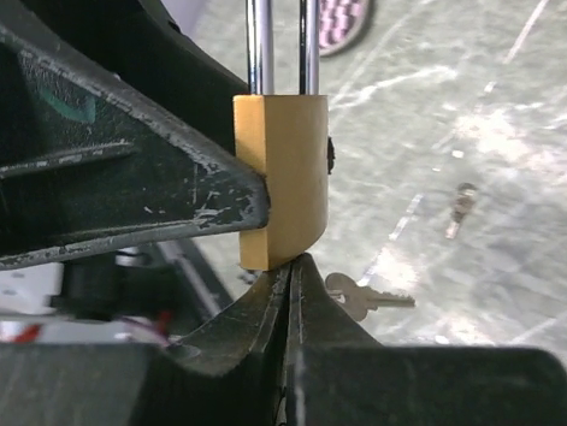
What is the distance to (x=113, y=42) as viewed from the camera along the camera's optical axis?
7.19 inches

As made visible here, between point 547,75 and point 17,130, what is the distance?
334mm

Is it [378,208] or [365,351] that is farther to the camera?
[378,208]

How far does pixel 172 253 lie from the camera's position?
2.094 ft

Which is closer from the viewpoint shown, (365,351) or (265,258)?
(365,351)

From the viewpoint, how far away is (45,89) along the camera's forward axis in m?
0.121

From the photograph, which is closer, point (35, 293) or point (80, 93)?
point (80, 93)

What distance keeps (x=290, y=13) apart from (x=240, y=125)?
0.491 meters

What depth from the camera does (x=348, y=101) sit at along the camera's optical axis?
46.1cm

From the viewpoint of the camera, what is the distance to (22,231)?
13.5 centimetres

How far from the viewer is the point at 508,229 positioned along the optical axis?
324mm

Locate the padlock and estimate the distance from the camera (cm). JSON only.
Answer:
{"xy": [282, 182], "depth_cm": 12.5}

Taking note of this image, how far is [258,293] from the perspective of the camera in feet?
0.355

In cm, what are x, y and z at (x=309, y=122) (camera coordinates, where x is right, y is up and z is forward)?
(0.8, 2.6, 13.5)

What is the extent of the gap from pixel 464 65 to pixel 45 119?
34.1cm

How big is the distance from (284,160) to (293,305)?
0.041m

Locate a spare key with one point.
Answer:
(376, 299)

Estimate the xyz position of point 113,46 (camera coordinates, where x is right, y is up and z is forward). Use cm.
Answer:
(-6.5, 6.4, 18.3)

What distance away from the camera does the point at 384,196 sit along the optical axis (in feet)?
1.338
